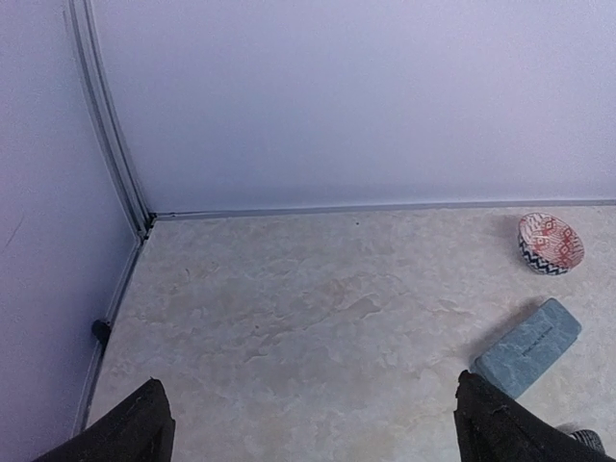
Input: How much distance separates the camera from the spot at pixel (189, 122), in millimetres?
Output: 473 millimetres
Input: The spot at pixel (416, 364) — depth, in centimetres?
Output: 35.4 centimetres
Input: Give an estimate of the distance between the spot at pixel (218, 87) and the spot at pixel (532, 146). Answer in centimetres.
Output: 55.2 centimetres
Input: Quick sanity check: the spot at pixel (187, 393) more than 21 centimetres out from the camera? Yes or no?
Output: yes
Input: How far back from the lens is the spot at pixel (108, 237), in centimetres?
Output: 47.6 centimetres
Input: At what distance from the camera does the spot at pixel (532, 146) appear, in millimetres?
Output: 524 millimetres
